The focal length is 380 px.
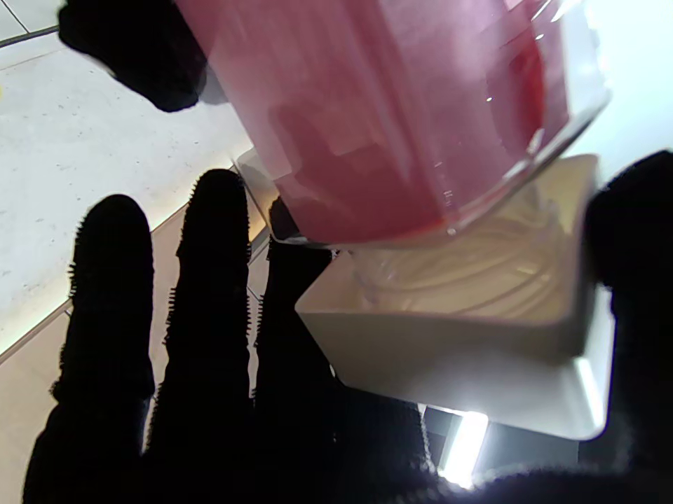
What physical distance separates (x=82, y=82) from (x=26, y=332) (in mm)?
381

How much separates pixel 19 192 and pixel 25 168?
36 millimetres

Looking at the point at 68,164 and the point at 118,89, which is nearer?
the point at 68,164

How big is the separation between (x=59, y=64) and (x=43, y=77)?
38 mm

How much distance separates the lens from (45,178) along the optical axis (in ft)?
1.562

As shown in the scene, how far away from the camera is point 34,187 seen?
46.4 cm

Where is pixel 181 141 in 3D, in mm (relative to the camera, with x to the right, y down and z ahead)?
(-274, -196, 645)

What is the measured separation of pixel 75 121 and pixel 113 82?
0.103 meters

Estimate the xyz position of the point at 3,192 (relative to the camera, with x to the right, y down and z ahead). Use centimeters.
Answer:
(-42.6, -7.6, 43.7)

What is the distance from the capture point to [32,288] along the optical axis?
0.439 metres

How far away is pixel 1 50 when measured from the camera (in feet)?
1.551

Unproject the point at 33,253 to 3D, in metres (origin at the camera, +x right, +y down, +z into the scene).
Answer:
(-0.391, 0.001, 0.447)

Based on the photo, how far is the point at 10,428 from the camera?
1.312 feet

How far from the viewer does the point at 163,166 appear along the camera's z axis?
0.608 m

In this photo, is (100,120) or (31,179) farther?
(100,120)

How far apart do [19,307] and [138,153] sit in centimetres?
28.5

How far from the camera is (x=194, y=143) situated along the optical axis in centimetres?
66.3

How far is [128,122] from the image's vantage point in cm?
58.2

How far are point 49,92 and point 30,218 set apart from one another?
19.9 cm

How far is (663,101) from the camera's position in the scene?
1.773m
